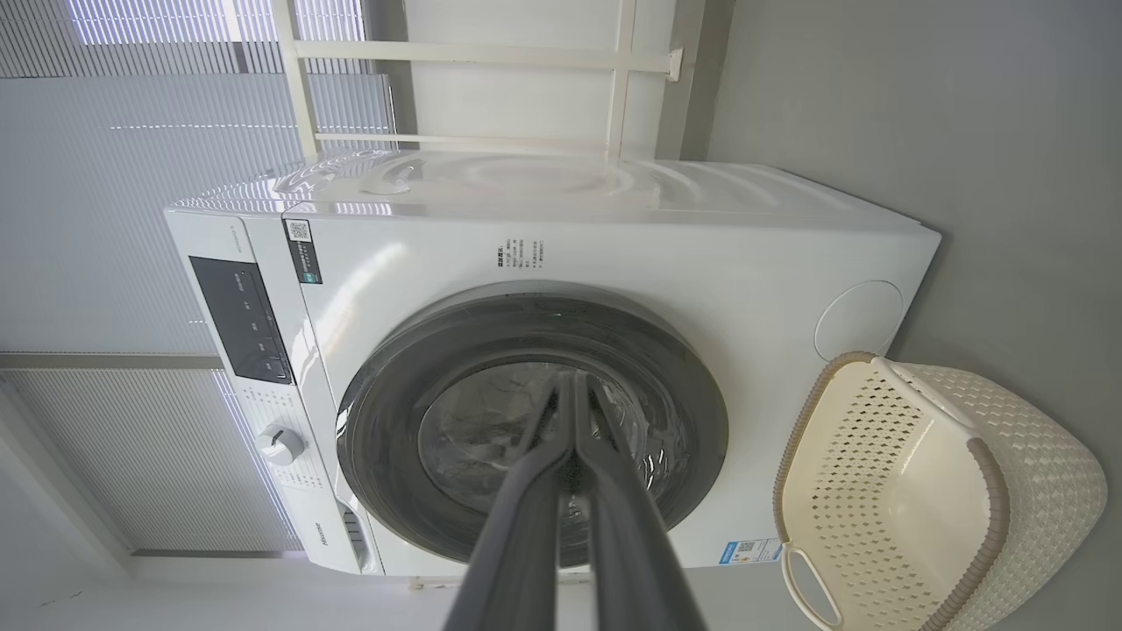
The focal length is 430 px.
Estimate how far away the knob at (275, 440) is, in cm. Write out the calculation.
Physical span ≈ 5.3 cm
Edge pixels: (265, 430), (294, 460)
Span in the image = √((294 - 265)² + (460 - 430)²) = 42 px
Depth = focal length · physical span / span in the image = 430 · 5.3 / 42 = 54.3 cm
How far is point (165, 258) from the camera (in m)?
1.438
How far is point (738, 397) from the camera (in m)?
0.548
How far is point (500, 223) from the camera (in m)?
0.423
